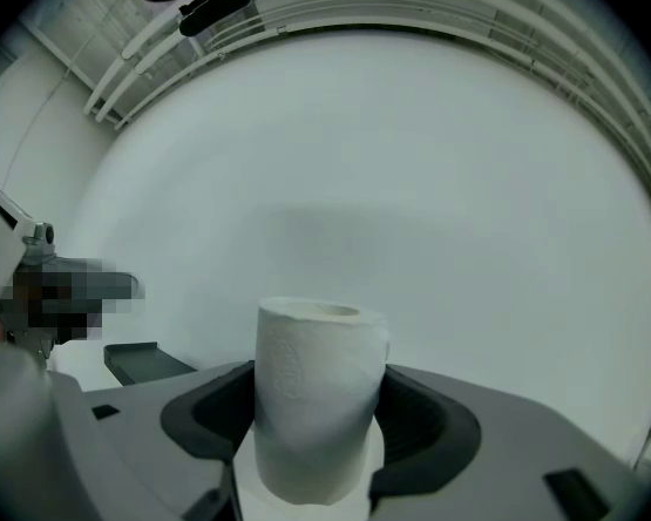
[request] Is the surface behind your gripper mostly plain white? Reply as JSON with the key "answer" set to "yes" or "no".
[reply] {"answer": "yes"}
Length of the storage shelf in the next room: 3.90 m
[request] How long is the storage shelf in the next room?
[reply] 3.90 m
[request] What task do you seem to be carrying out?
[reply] You seem to be picking up or moving a roll of white paper.
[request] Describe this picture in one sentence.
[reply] A white paper roll is held upright between the dark jaws of your gripper, in front of a plain white surface, with pale curved bars along the top and a pixelated patch over some equipment on the left.
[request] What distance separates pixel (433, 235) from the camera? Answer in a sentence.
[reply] Its depth is about 0.197 m.
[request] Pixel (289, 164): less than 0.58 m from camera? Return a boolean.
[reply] True
